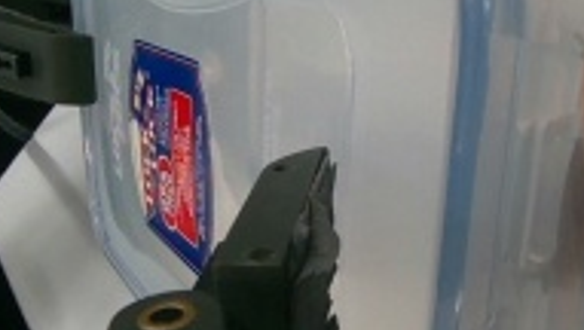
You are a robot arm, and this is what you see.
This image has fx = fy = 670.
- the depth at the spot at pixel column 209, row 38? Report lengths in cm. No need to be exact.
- Around 17cm
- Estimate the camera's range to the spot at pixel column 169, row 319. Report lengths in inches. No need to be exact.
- Around 3in
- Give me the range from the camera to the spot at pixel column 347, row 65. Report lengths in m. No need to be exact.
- Around 0.10m
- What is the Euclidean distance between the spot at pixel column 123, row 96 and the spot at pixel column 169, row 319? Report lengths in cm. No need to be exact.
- Around 16cm
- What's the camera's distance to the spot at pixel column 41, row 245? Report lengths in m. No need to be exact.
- Around 0.43m
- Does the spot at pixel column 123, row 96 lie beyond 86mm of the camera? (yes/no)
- Yes
